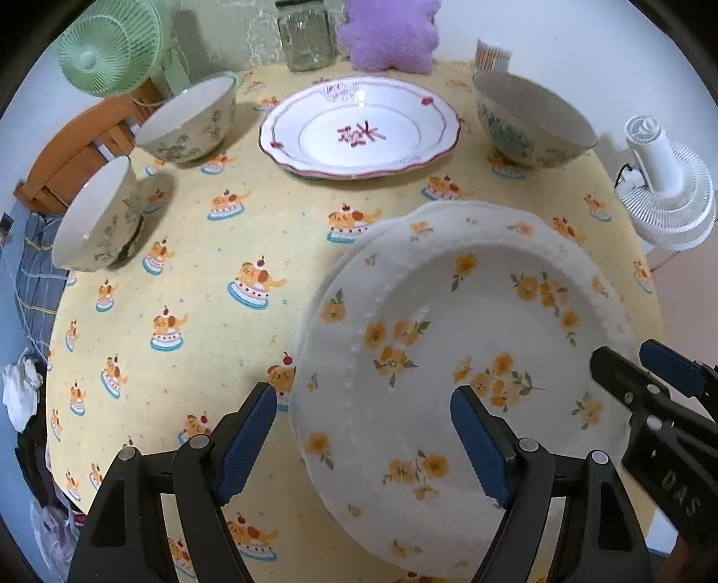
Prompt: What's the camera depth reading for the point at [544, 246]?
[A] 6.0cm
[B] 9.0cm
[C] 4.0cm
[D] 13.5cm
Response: D

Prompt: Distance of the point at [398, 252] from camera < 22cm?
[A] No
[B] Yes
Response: B

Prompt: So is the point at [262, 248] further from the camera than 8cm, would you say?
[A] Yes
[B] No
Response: A

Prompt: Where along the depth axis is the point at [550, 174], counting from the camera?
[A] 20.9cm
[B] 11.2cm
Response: A

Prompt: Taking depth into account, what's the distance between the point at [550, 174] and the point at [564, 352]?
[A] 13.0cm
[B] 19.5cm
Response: B

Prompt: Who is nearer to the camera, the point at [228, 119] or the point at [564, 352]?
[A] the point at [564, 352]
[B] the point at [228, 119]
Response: A

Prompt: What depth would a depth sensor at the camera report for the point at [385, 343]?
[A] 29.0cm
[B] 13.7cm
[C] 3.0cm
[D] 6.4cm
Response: B

